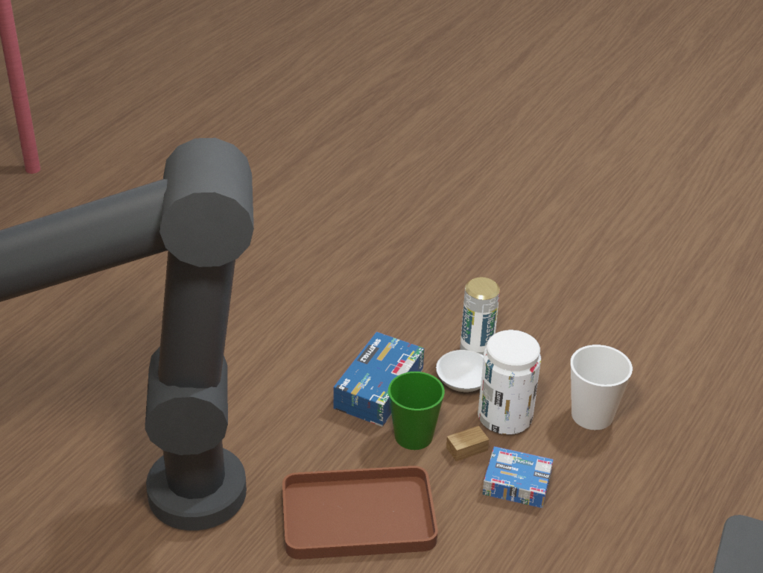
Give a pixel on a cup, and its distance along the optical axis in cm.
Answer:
[594,398], 177.4 cm

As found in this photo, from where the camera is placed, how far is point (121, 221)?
137.8cm

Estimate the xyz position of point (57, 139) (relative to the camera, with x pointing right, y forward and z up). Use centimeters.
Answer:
(-63.8, 242.0, 28.8)

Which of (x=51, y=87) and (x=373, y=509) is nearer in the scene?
(x=373, y=509)

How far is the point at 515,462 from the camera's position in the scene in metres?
1.731

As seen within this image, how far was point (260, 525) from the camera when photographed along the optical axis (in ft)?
5.475

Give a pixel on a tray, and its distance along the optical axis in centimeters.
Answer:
(358,512), 168.6 centimeters

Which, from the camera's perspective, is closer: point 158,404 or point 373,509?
point 158,404

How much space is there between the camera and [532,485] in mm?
1698

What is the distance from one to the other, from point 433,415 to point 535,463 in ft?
0.520

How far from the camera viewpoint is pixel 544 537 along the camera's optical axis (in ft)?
5.458

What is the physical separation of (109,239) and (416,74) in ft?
4.579

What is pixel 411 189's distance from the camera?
231.4 centimetres

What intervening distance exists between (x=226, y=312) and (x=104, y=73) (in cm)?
130.7

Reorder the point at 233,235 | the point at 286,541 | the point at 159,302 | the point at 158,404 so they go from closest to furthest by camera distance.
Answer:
the point at 233,235 < the point at 158,404 < the point at 286,541 < the point at 159,302

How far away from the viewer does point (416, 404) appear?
1808mm

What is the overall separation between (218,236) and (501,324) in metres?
0.754

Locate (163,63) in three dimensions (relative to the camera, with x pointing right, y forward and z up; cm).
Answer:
(-47.4, 267.4, 48.6)

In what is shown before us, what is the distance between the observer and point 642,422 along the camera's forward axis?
1840 millimetres
